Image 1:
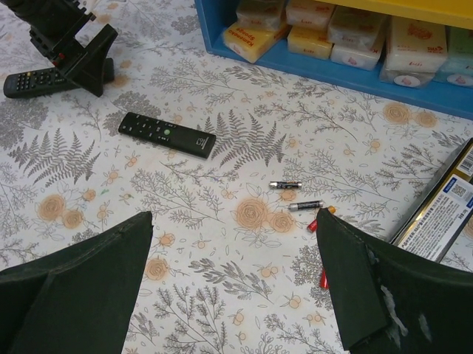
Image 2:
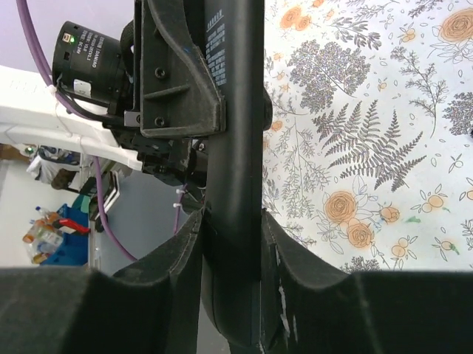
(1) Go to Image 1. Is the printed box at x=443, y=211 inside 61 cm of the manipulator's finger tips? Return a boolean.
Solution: true
